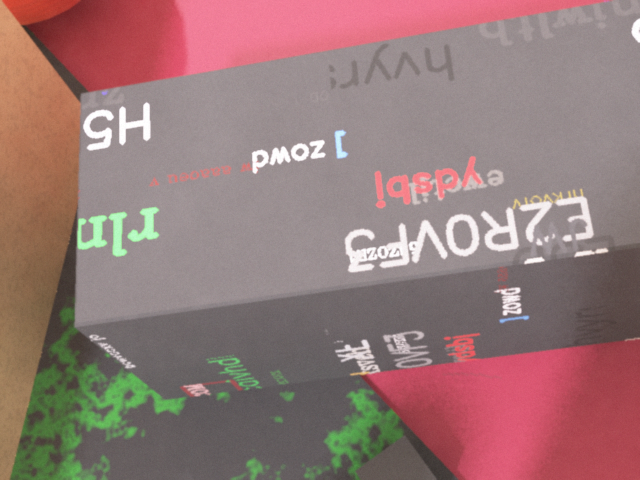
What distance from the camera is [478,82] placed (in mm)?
269

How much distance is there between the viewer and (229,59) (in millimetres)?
380

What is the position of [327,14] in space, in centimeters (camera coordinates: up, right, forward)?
(8.3, 0.3, 38.0)

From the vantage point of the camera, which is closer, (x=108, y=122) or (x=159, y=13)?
(x=108, y=122)

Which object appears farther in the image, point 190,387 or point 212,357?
point 190,387

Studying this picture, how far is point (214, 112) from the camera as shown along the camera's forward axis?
0.920 ft

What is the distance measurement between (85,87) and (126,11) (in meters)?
0.04

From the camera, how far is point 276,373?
0.31 meters

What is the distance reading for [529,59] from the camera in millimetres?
268

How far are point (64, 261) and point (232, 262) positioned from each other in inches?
4.56

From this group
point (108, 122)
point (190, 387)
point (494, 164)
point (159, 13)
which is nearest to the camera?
point (494, 164)

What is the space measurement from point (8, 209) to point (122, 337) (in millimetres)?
73

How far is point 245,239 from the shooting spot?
263mm

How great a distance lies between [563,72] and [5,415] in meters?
0.20

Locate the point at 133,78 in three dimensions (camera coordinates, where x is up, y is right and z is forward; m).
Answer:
(0.061, -0.070, 0.385)

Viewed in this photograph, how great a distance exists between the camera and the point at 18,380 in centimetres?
33.0

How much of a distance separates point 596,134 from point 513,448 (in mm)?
101

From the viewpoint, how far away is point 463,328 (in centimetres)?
28.7

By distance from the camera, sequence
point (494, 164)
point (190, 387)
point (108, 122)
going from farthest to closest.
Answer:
point (190, 387) → point (108, 122) → point (494, 164)

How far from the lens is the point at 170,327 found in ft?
0.88

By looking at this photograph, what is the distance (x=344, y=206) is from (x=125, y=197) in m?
0.06

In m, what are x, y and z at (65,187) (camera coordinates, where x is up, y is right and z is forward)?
(0.018, -0.088, 0.355)
